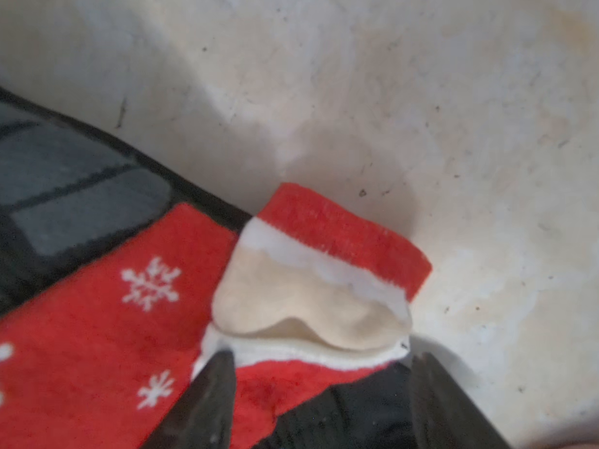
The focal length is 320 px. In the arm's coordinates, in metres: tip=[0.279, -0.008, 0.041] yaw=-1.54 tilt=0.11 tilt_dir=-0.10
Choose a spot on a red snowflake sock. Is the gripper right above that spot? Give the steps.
Red snowflake sock: pixel (323, 279)
Spot straight below the gripper: (314, 359)
Error right in the image ≈ 0.003 m
Error up in the image ≈ 0.023 m
Image right, in the arm's axes = (cos(yaw), sin(yaw)) = (cos(-1.54), sin(-1.54)) = (0.031, -1.000)
Image up, in the arm's axes = (-sin(yaw), cos(yaw)) = (1.000, 0.031)
Move = error right * image right + error up * image up = 0.003 * (0.031, -1.000) + 0.023 * (1.000, 0.031) = (0.023, -0.002) m
Target = tip + move = (0.279, -0.008) + (0.023, -0.002) = (0.302, -0.010) m
Length of the move = sqrt(0.023^2 + (-0.002)^2) = 0.023 m
Lined up (within 0.02 m)? 0.023 >= 0.02, so no
